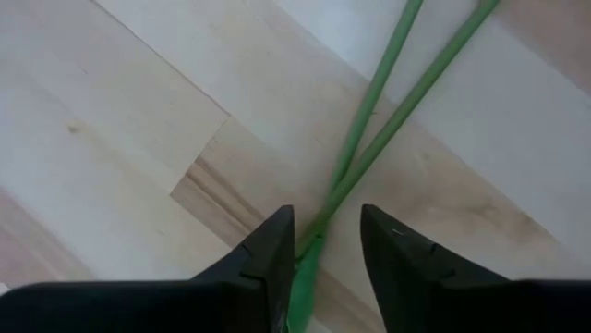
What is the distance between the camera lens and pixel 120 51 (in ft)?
0.41

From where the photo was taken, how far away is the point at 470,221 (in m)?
0.12

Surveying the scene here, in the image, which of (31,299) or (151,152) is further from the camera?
(151,152)

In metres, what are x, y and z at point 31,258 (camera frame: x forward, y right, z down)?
(0.144, -0.131, 0.044)

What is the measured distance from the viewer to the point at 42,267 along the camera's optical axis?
5.67 inches

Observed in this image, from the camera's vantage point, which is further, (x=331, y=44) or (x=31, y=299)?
(x=331, y=44)

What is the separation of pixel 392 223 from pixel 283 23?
0.276 ft

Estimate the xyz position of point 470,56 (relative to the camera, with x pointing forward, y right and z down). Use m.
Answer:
(0.107, 0.062, -0.041)

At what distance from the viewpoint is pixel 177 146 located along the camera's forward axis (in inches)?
4.99

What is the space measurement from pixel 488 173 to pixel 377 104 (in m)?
0.05

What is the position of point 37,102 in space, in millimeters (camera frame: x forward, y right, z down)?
(133, -118, -30)

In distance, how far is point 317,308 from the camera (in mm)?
128

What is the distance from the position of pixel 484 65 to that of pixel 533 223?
62 mm

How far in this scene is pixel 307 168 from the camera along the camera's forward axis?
0.396 feet

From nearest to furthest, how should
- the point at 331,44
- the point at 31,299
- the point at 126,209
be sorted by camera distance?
the point at 31,299
the point at 331,44
the point at 126,209

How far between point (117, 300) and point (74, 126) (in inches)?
5.15

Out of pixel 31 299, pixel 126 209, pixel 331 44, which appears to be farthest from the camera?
pixel 126 209

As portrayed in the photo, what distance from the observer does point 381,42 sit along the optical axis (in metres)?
0.11

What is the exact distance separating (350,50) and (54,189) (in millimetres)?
147

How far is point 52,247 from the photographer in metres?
0.14

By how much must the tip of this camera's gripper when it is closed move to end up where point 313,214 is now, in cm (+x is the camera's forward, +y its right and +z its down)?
(1.3, -0.5, 0.0)

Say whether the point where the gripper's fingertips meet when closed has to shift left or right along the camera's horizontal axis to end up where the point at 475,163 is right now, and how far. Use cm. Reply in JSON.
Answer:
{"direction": "right", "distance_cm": 5.6}

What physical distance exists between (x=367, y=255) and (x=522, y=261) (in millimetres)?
68

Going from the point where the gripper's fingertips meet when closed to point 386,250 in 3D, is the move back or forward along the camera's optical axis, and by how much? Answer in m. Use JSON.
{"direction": "back", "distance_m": 0.029}

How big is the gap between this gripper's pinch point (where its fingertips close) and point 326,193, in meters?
0.01

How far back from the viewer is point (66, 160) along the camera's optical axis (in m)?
0.14
